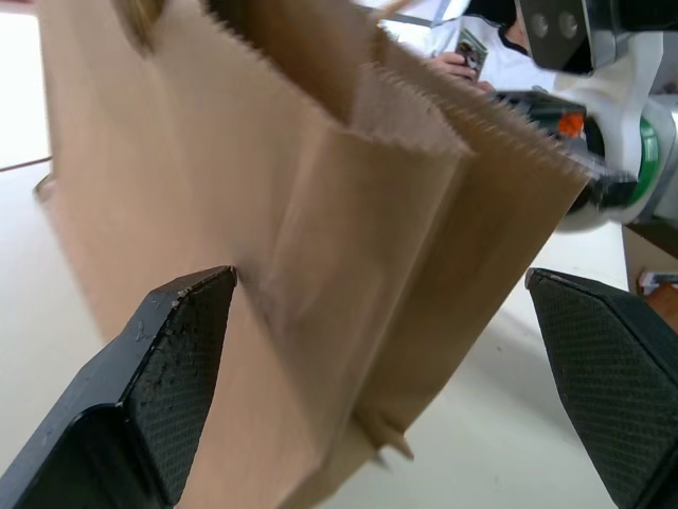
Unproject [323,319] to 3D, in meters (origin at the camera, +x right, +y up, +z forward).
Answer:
(-0.003, -0.013, 0.087)

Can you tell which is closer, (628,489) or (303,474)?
(628,489)

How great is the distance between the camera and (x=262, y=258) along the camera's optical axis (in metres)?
0.092

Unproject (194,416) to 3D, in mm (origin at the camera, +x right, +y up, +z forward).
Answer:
(-25, -29, 74)

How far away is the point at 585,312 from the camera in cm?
7.8

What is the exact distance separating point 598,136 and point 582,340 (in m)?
0.128

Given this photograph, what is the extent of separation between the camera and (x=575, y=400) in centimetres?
8.0

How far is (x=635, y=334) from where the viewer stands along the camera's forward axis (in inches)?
2.60

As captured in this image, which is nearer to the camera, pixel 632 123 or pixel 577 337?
pixel 577 337

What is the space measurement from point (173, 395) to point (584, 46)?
173 mm

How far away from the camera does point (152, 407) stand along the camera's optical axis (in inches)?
2.39

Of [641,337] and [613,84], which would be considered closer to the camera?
[641,337]

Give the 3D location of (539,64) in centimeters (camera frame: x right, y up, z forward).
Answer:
(8.3, 7.8, 17.0)

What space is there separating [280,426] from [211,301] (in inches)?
1.65

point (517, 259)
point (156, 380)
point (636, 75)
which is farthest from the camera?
point (636, 75)

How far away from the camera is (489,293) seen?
9.6cm

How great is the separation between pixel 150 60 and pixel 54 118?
0.126 metres

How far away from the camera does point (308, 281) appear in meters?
0.085

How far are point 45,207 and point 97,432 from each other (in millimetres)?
215

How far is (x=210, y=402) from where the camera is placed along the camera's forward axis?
82mm

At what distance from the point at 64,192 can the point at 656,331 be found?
235mm

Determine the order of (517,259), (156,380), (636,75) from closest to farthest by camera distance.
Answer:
(156,380), (517,259), (636,75)

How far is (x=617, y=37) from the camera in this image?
149mm
